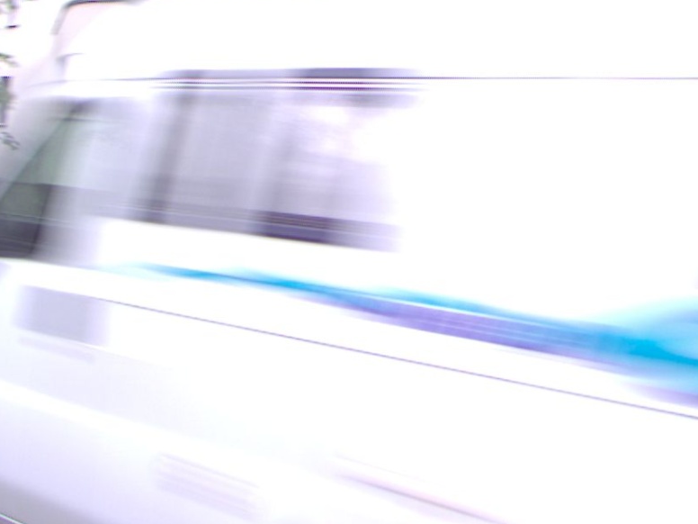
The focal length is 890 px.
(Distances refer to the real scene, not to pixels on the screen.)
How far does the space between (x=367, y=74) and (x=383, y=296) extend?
2.21 ft

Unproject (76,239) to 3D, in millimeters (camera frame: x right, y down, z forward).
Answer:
(-948, -76, 3281)

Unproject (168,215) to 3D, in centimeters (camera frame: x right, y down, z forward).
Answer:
(-59, -15, 303)

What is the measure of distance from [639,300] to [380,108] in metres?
0.99

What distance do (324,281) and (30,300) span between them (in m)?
1.37

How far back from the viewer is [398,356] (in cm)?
239

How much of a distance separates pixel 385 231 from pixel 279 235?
0.48 m

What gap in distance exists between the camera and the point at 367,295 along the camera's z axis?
2499mm

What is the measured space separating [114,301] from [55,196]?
0.50 metres

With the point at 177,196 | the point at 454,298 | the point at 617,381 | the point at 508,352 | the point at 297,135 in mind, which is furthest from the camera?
the point at 177,196

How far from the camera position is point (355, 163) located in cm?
268

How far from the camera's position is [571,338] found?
2126 millimetres

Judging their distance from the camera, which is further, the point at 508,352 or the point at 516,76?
the point at 516,76

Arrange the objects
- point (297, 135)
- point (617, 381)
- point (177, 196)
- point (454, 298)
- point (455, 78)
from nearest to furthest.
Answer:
point (617, 381), point (454, 298), point (455, 78), point (297, 135), point (177, 196)

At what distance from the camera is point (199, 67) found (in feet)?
10.3

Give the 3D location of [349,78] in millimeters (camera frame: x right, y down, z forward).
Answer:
(4, -535, 2715)

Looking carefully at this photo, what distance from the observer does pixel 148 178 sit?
126 inches

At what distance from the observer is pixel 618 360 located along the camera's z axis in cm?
203

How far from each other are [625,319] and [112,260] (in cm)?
184

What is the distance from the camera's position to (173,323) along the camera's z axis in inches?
115

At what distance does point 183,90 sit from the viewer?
10.3 feet

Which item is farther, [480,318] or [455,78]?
[455,78]

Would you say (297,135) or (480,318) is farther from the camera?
(297,135)
